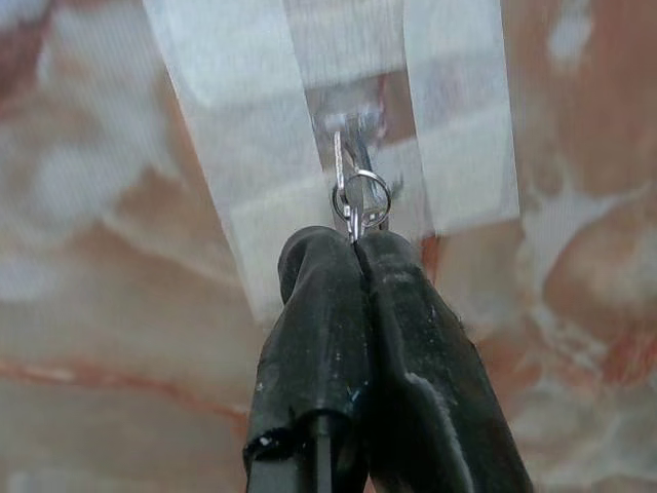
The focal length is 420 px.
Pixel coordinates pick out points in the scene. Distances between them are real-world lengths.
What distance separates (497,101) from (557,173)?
3.7cm

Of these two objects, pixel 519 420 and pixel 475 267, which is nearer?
pixel 475 267

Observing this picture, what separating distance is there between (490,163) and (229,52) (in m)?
0.086

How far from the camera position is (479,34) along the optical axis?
11.9 cm

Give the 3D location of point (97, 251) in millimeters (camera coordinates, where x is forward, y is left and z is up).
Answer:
(115, 64, -3)

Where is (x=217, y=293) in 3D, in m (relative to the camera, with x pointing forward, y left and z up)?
(0.127, 0.034, -0.017)

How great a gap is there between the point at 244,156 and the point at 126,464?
0.372 ft

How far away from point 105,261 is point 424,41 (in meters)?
0.109

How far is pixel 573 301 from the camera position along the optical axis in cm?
16.6

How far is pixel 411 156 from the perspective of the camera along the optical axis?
12.5 cm

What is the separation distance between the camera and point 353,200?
12.6 cm

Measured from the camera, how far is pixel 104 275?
11.8 centimetres

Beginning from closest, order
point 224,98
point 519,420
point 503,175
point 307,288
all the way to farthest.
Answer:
1. point 307,288
2. point 224,98
3. point 503,175
4. point 519,420

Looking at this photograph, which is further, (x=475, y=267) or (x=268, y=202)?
(x=475, y=267)

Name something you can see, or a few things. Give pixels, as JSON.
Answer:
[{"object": "small key ring", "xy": [361, 199]}]

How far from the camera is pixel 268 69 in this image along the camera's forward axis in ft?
0.355

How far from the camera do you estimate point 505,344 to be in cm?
16.5

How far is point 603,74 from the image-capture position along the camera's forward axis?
134 mm
